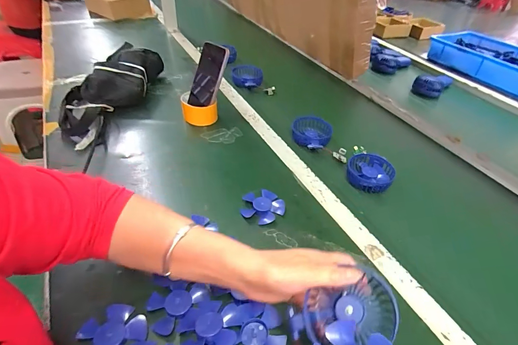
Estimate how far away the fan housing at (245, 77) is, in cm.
87.9
